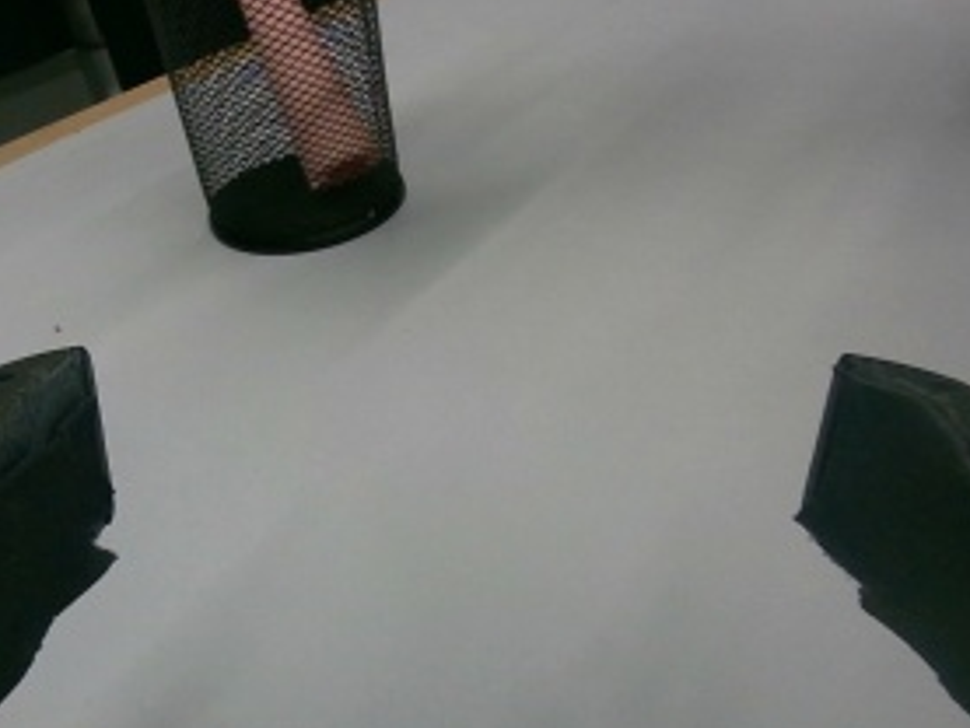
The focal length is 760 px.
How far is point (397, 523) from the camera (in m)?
0.184
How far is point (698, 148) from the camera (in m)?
0.321
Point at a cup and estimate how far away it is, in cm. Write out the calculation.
Pixel: (292, 120)
Opposite edges: (183, 129), (388, 100)
Apparent size = sqrt((388 - 183)^2 + (129 - 100)^2) = 207 px
Actual size ≈ 7.7 cm
Distance from the camera = focal length * actual size / apparent size = 760 * 7.7 / 207 = 28.3 cm
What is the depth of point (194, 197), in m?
0.352
